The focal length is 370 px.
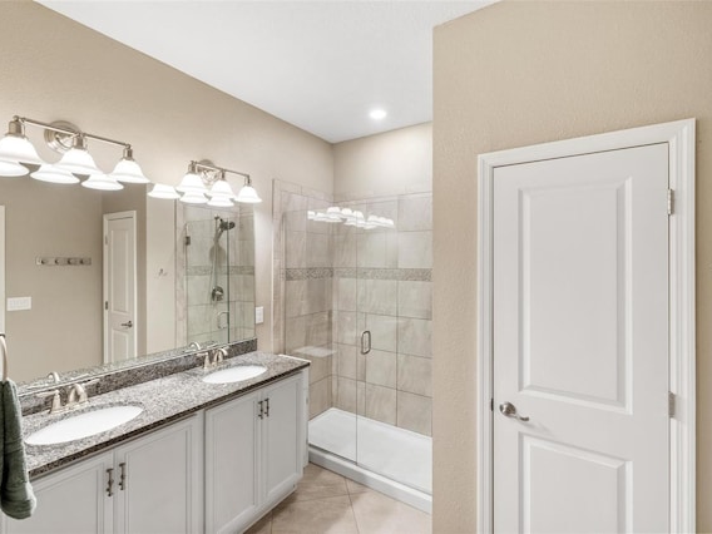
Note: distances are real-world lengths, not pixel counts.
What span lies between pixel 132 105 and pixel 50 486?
1.85m

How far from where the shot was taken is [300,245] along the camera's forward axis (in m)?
3.16

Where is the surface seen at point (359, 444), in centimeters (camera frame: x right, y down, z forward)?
(3, 145, 300)

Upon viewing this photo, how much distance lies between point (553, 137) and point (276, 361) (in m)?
2.07

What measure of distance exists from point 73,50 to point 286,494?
8.98 feet

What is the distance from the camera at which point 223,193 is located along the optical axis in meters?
2.43

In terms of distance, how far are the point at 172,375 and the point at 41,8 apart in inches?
76.6

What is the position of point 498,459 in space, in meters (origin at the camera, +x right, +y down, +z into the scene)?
(0.63, 0.86, 1.63)

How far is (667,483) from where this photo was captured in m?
1.31

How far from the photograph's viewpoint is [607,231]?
139 cm

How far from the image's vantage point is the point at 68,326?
1781mm

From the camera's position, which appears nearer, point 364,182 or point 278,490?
point 278,490

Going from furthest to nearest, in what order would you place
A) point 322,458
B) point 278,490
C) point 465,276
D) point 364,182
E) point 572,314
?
point 364,182
point 322,458
point 278,490
point 465,276
point 572,314

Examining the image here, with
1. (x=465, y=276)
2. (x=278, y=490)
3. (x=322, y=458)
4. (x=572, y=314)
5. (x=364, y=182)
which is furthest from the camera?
(x=364, y=182)

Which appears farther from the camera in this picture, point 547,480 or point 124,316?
point 124,316

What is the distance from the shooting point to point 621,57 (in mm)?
1401

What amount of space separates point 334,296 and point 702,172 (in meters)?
2.63

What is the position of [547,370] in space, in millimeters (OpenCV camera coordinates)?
(790, 427, 1519)

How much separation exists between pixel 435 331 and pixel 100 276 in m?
1.75

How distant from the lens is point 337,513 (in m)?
2.31

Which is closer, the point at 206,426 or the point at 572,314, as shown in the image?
the point at 572,314

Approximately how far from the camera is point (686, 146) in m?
1.26

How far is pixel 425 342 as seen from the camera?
2.99 meters
